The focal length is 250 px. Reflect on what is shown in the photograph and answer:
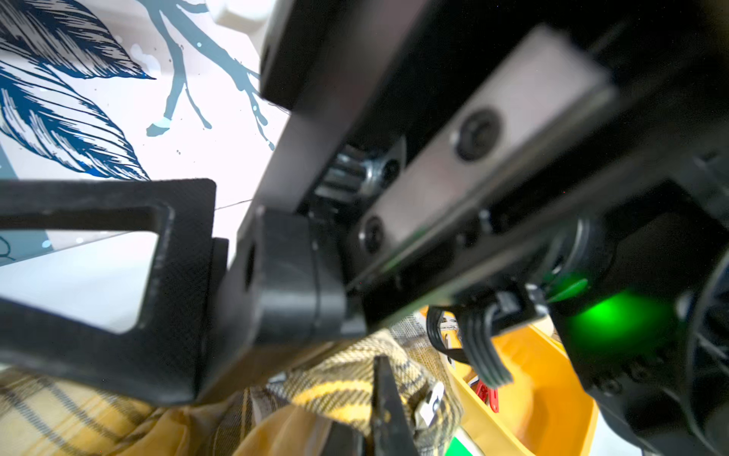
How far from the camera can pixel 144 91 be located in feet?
1.27

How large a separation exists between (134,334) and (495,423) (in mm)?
299

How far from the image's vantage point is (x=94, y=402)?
0.13m

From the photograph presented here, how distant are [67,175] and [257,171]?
0.29m

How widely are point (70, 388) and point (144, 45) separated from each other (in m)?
0.43

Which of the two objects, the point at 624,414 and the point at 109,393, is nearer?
the point at 109,393

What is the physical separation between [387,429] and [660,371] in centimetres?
9.1

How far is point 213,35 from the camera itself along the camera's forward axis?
0.42 metres

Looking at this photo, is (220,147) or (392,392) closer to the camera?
(392,392)

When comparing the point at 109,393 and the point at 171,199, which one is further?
the point at 171,199

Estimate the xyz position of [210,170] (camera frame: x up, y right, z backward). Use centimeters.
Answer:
(9.8, -30.4, -51.0)

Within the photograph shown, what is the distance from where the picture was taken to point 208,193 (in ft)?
0.30

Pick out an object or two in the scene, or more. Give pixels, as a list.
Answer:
- pale clip (430, 402)

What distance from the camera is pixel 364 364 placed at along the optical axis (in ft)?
0.26

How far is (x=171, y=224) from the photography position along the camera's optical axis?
7.9 centimetres

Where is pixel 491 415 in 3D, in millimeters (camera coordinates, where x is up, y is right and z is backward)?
(-174, 124, -247)

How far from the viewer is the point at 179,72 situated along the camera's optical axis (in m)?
0.41

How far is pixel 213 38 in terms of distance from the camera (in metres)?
0.42
